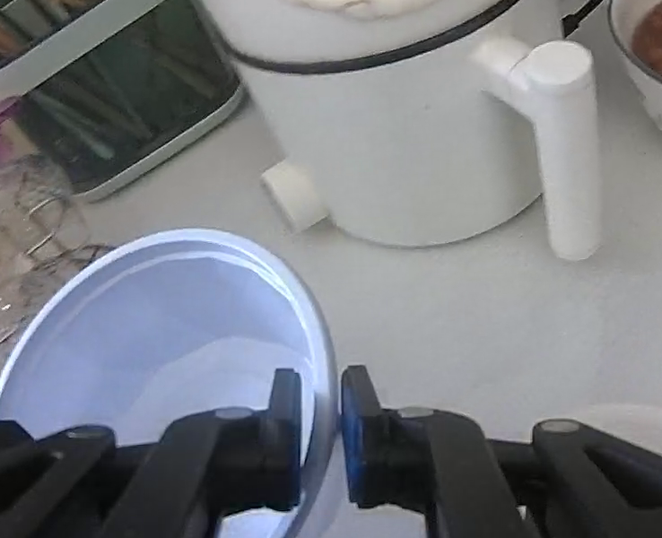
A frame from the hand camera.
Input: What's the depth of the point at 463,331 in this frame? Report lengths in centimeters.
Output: About 31.9 cm from the camera.
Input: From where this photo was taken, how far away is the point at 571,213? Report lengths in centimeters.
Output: The point at 571,213 sits about 27.5 cm away.
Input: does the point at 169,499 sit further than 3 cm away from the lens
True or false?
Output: True.
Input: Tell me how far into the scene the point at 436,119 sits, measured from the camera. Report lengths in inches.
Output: Close to 10.9 in.
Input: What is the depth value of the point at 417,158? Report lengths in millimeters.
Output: 298 mm, roughly.
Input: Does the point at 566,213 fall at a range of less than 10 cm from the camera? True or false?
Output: False.
